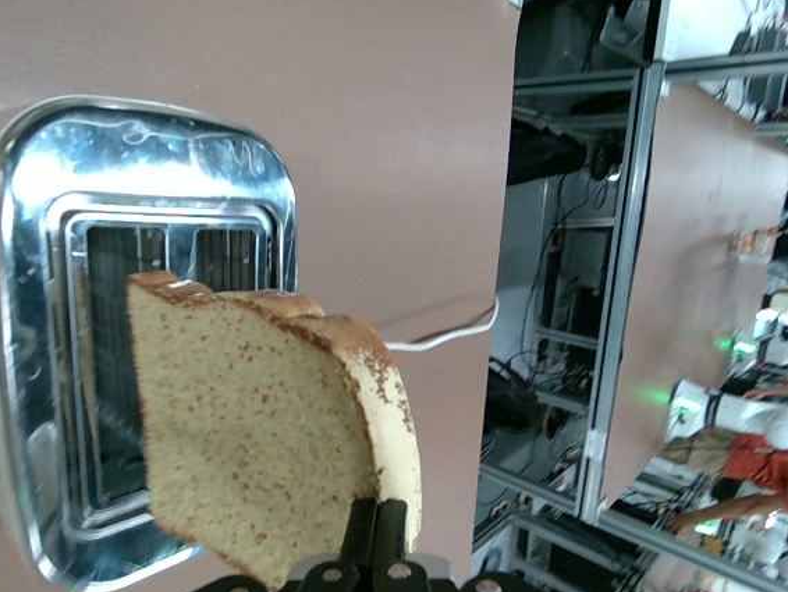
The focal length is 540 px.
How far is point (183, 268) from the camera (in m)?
0.272
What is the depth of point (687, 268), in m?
1.664
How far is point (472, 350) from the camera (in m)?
0.826
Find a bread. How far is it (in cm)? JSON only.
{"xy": [276, 414], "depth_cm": 17.5}
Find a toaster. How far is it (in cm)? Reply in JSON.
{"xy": [91, 191], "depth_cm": 23.1}
